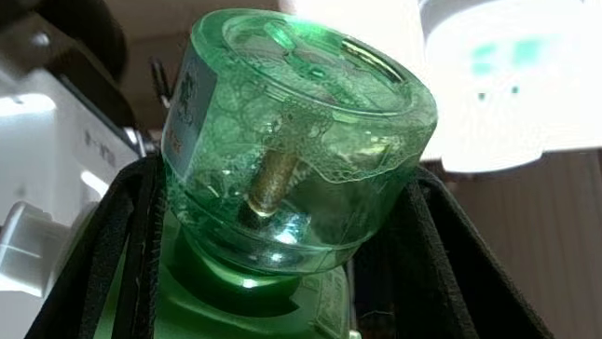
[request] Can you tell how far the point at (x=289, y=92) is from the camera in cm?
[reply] Maybe 10.4cm.
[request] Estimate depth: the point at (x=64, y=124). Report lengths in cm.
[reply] Roughly 45.6cm.
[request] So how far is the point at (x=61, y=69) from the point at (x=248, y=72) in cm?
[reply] They're about 38.9cm apart.
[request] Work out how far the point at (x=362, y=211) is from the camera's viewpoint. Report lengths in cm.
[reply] Estimated at 11.9cm.
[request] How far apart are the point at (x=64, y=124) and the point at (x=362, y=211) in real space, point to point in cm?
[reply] About 39.2cm, straight-line.
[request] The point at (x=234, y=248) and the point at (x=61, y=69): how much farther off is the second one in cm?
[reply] That's about 32.7cm.
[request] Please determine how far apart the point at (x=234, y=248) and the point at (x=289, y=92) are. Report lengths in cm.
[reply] Just about 3.4cm.
